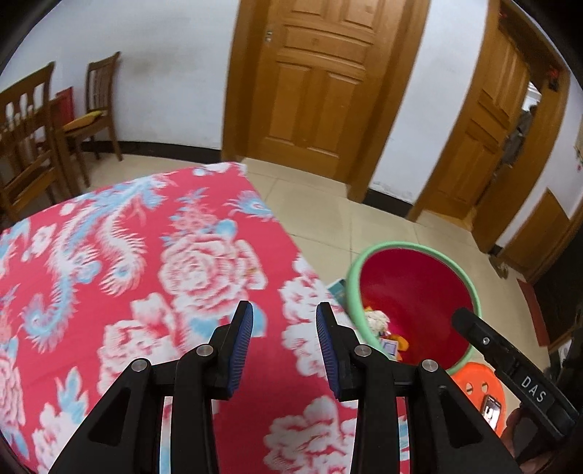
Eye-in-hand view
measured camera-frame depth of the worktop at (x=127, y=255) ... 222 millimetres
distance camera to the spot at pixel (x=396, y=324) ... 477 millimetres
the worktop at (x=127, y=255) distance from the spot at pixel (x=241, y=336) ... 215 millimetres
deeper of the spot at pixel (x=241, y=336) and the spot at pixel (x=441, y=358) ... the spot at pixel (x=441, y=358)
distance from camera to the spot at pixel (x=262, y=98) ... 1234 millimetres
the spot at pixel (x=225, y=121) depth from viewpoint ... 1182 millimetres
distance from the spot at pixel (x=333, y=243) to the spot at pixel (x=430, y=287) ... 755 millimetres
